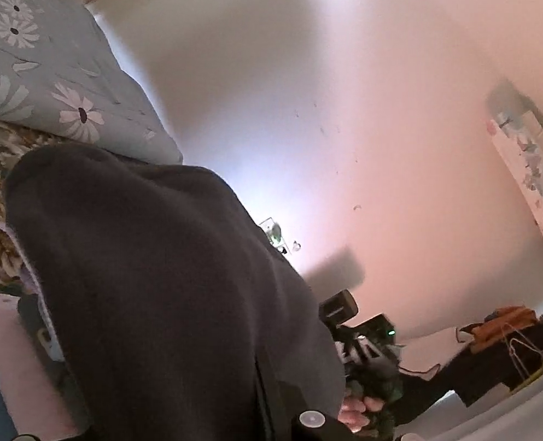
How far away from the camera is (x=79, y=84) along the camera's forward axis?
597 millimetres

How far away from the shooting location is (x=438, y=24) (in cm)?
149.4

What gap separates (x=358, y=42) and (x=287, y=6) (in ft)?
1.544

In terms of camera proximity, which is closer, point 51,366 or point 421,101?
point 51,366

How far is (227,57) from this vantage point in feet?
5.812

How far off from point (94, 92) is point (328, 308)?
2.145ft

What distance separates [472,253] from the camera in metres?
1.528

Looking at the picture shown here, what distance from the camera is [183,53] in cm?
181.4

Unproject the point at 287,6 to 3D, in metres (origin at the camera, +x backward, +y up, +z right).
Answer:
(-1.704, 1.269, 0.156)

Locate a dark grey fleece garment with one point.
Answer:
(162,319)

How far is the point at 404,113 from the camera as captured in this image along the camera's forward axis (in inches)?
63.03

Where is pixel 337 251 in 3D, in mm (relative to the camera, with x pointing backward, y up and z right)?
(-1705, -153, 343)

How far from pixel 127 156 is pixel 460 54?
1.773 m

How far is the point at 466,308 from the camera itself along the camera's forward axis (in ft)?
5.040

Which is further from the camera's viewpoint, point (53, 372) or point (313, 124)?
point (313, 124)

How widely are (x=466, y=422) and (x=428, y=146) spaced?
127.0 cm

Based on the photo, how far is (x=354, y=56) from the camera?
5.389ft

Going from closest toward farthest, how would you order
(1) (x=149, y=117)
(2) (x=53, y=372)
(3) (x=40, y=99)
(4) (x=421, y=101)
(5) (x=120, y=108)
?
(2) (x=53, y=372) < (3) (x=40, y=99) < (5) (x=120, y=108) < (1) (x=149, y=117) < (4) (x=421, y=101)
